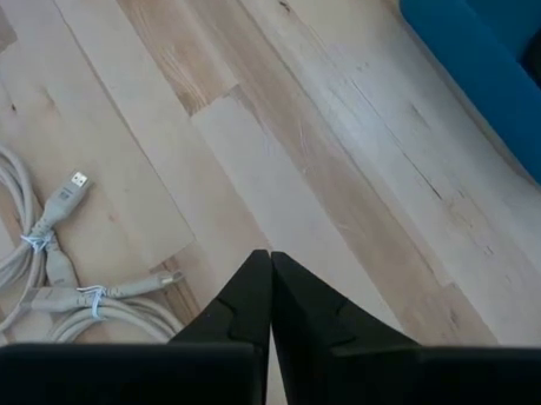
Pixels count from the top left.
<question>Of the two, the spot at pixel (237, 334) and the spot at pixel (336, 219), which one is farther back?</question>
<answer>the spot at pixel (336, 219)</answer>
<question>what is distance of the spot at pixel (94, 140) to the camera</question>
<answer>0.290 m</answer>
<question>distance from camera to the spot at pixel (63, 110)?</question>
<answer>0.295 m</answer>
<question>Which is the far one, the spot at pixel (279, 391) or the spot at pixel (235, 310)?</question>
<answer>the spot at pixel (279, 391)</answer>
